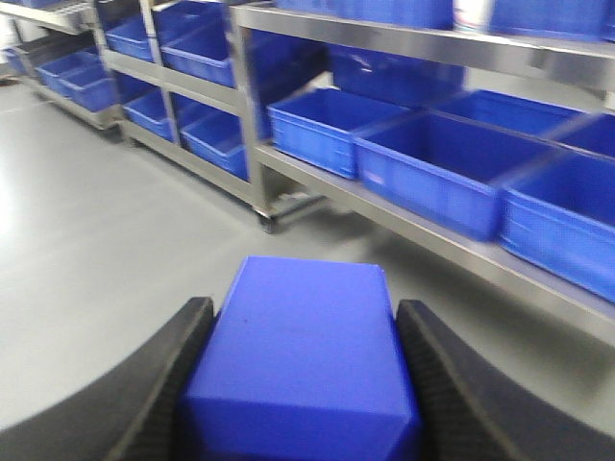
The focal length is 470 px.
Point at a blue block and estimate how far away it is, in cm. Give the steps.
Position in the image: (300, 378)
Opposite edges: (200, 358), (403, 358)
Apparent size = 403 − 200 = 203 px
Real size ≈ 4.4 cm
Distance = focal length × real size / apparent size = 470 × 4.4 / 203 = 10.2 cm
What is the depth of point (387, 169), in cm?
134.0
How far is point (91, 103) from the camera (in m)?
2.81
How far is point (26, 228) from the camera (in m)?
2.15
